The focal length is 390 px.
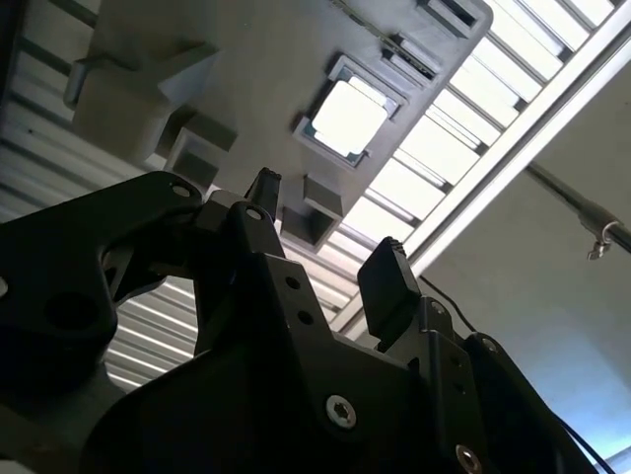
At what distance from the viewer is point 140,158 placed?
0.158 m

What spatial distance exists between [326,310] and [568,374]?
6.023 feet

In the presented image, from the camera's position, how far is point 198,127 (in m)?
0.263

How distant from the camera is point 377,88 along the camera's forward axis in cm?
26.5

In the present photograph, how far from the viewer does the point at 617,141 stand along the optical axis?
1157 mm

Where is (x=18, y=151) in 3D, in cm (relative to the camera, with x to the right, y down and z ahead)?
(-23.0, -6.6, 30.0)

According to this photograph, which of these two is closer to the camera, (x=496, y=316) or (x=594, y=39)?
(x=594, y=39)

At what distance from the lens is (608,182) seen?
122.8 cm

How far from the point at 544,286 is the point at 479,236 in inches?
14.69

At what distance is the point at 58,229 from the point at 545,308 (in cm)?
174.8

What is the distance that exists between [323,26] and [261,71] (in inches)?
1.99

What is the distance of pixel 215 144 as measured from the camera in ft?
0.839

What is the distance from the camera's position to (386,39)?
255 millimetres

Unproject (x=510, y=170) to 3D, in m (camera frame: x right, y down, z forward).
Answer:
(0.158, -0.053, 0.313)

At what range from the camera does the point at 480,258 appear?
1.382 meters

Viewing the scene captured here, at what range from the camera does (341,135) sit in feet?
0.905

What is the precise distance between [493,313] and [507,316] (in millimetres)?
63

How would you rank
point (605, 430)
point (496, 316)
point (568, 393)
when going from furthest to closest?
point (605, 430), point (568, 393), point (496, 316)

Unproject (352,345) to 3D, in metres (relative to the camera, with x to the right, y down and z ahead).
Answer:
(0.008, 0.023, 0.083)

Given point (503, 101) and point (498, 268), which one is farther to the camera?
point (498, 268)

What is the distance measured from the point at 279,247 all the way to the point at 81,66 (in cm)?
20.8

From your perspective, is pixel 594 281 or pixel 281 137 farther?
pixel 594 281

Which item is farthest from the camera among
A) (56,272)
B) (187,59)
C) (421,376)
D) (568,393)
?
(568,393)
